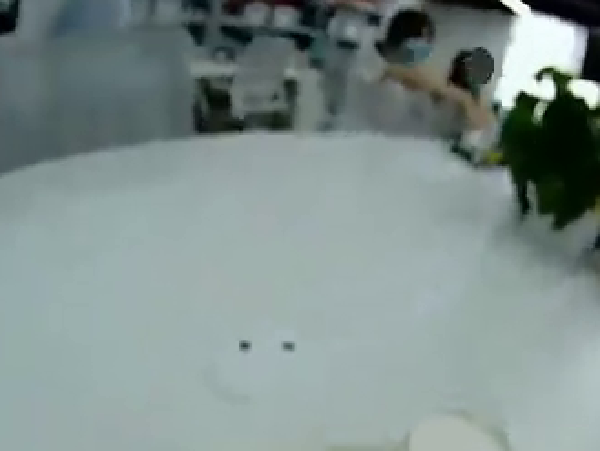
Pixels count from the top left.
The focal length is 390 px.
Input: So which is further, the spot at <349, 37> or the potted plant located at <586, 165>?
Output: the spot at <349, 37>
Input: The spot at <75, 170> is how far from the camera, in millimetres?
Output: 614 mm
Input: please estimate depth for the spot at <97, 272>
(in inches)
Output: 13.9 in
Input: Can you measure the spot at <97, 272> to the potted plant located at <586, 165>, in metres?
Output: 0.642 m
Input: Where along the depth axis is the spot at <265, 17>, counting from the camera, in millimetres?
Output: 4631 mm
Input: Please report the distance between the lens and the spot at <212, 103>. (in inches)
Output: 96.9 in
